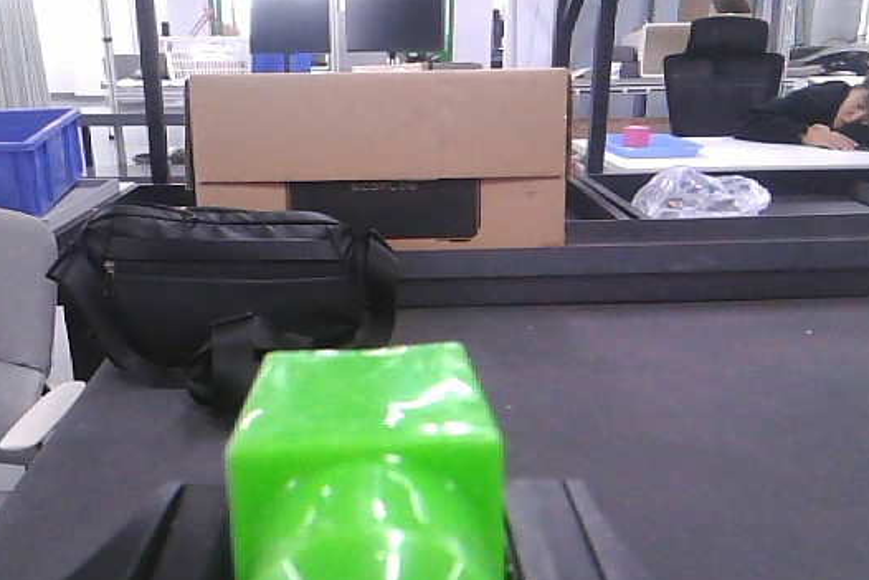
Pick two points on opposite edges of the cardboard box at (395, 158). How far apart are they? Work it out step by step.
True span ≈ 44.1 cm
Edge pixels: (192, 158), (565, 158)
Span in the image = 565 - 192 = 373 px
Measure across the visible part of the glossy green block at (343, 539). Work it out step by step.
True span ≈ 2.9 cm
Edge pixels: (233, 542), (502, 537)
Span in the image = √((502 - 233)² + (542 - 537)²) = 269 px
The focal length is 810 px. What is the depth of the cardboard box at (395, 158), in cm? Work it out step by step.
Depth = focal length × true span / span in the image = 810 × 44.1 / 373 = 95.8 cm
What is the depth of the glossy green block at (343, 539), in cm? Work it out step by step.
Depth = focal length × true span / span in the image = 810 × 2.9 / 269 = 8.7 cm
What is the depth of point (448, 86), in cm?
94.2
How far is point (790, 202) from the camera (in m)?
1.848
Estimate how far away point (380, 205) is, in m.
0.976
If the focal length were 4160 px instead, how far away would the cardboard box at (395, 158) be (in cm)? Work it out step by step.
Depth = focal length × true span / span in the image = 4160 × 44.1 / 373 = 491.8 cm
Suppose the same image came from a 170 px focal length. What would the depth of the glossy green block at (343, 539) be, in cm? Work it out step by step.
Depth = focal length × true span / span in the image = 170 × 2.9 / 269 = 1.8 cm
